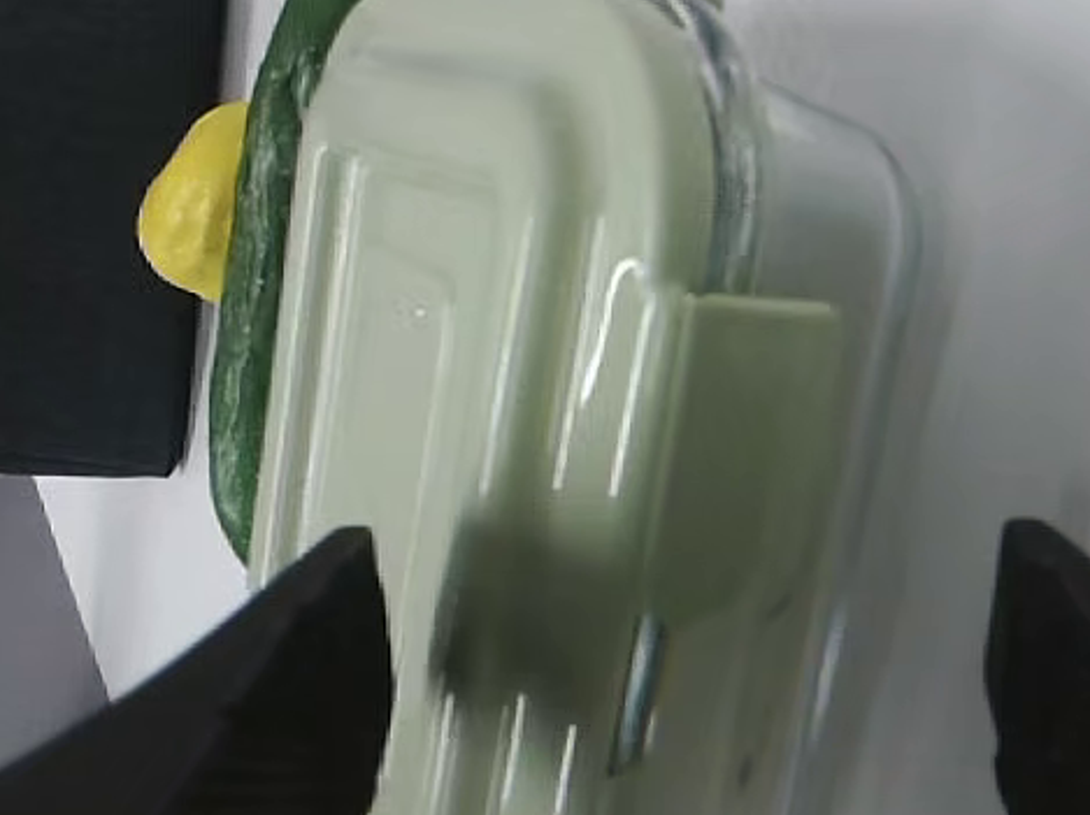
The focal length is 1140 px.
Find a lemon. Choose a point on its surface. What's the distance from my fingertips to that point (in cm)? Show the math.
Where the fingertips would meet: pixel (682, 600), depth ≈ 12.1 cm
Lemon: pixel (189, 200), depth ≈ 31.8 cm
Forward = object depth - fingertip depth = 31.8 - 12.1 = 19.7 cm
Right of the fingertips ≈ -13.8 cm
Down from the fingertips ≈ -7.0 cm
Straight-line distance = √(forward² + right² + down²) = √(19.7² + (-13.8)² + (-7.0)²) = 25.1 cm
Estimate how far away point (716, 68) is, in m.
0.120
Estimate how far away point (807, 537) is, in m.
0.134
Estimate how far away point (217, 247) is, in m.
0.319
